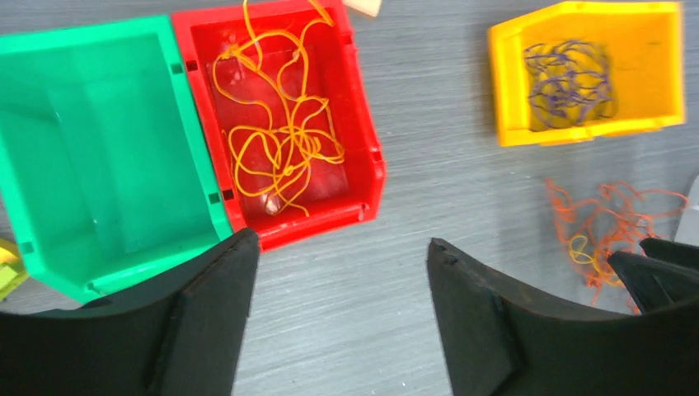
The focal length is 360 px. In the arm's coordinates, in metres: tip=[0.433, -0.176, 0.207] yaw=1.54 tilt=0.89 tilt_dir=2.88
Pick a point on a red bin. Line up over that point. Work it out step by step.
Red bin: at (362, 123)
Going straight down, the gripper lands at: (296, 218)
Gap right in the image: about 0.046 m
Gap up in the image: about 0.073 m
Image right, in the arm's axes = (cos(yaw), sin(yaw)) = (cos(1.54), sin(1.54)) = (0.031, 1.000)
Image up, in the arm's axes = (-sin(yaw), cos(yaw)) = (-1.000, 0.031)
Move = gap right * image right + gap up * image up = 0.046 * (0.031, 1.000) + 0.073 * (-1.000, 0.031) = (-0.072, 0.048) m
Goal = tip + move = (0.433, -0.176) + (-0.072, 0.048) = (0.361, -0.128) m
Length of the move = sqrt((-0.072)^2 + 0.048^2) = 0.087 m
Lined up to begin with (within 0.02 m)? 0.087 >= 0.02, so no
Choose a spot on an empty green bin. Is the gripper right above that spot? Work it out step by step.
Empty green bin: at (82, 149)
Going straight down, the gripper lands at: (296, 218)
Gap right in the image: about -0.167 m
Gap up in the image: about 0.056 m
Image right, in the arm's axes = (cos(yaw), sin(yaw)) = (cos(1.54), sin(1.54)) = (0.031, 1.000)
Image up, in the arm's axes = (-sin(yaw), cos(yaw)) = (-1.000, 0.031)
Move = gap right * image right + gap up * image up = -0.167 * (0.031, 1.000) + 0.056 * (-1.000, 0.031) = (-0.061, -0.165) m
Goal = tip + move = (0.433, -0.176) + (-0.061, -0.165) = (0.372, -0.341) m
Length of the move = sqrt((-0.061)^2 + (-0.165)^2) = 0.176 m
Lined up (within 0.02 m)? 0.176 >= 0.02, so no
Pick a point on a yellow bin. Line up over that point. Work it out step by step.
Yellow bin: at (503, 82)
Going straight down, the gripper lands at: (296, 218)
Gap right in the image: about 0.206 m
Gap up in the image: about 0.130 m
Image right, in the arm's axes = (cos(yaw), sin(yaw)) = (cos(1.54), sin(1.54)) = (0.031, 1.000)
Image up, in the arm's axes = (-sin(yaw), cos(yaw)) = (-1.000, 0.031)
Move = gap right * image right + gap up * image up = 0.206 * (0.031, 1.000) + 0.130 * (-1.000, 0.031) = (-0.124, 0.210) m
Goal = tip + move = (0.433, -0.176) + (-0.124, 0.210) = (0.309, 0.034) m
Length of the move = sqrt((-0.124)^2 + 0.210^2) = 0.244 m
Lined up to begin with (within 0.02 m)? 0.244 >= 0.02, so no
